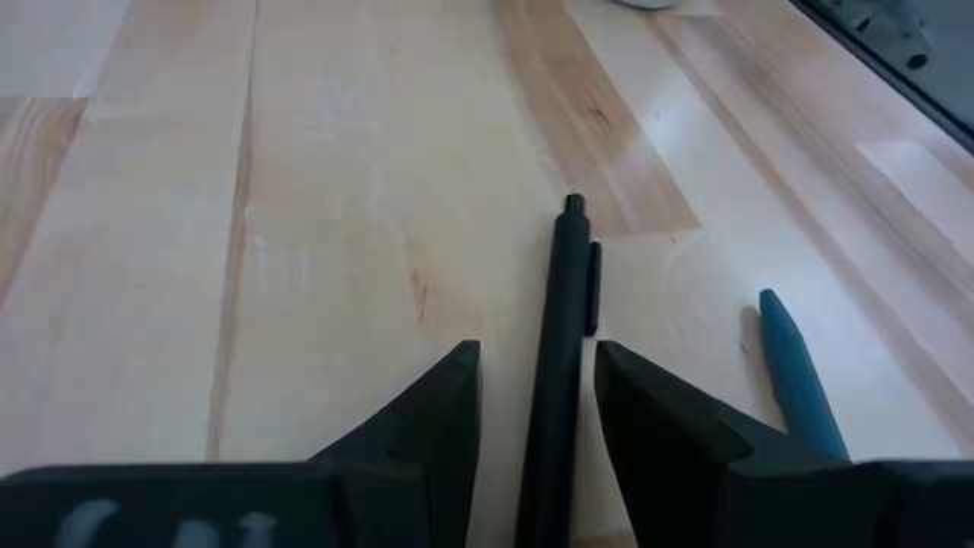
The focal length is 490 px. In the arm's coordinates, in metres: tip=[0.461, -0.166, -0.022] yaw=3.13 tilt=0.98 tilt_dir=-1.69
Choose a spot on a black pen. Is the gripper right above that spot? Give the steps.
Black pen: pixel (556, 366)
Where the gripper would land: (537, 364)
Error right in the image: about 0.004 m
Error up in the image: about 0.000 m
Image right, in the arm's axes = (cos(yaw), sin(yaw)) = (cos(3.13), sin(3.13)) = (-1.000, 0.012)
Image up, in the arm's axes = (-sin(yaw), cos(yaw)) = (-0.012, -1.000)
Move = error right * image right + error up * image up = 0.004 * (-1.000, 0.012) + 0.000 * (-0.012, -1.000) = (-0.004, 0.000) m
Goal = tip + move = (0.461, -0.166) + (-0.004, 0.000) = (0.457, -0.166) m
Length of the move = sqrt((-0.004)^2 + 0.000^2) = 0.004 m
Lined up (within 0.02 m)? 0.004 < 0.02, so yes
